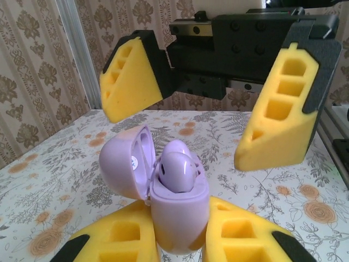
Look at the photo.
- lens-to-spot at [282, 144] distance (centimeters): 9.5
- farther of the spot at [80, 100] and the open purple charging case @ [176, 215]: spot at [80, 100]
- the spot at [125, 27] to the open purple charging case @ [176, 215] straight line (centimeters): 72.3
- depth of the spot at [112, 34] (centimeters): 71.6
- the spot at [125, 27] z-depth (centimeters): 67.3
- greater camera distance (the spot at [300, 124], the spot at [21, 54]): spot at [21, 54]
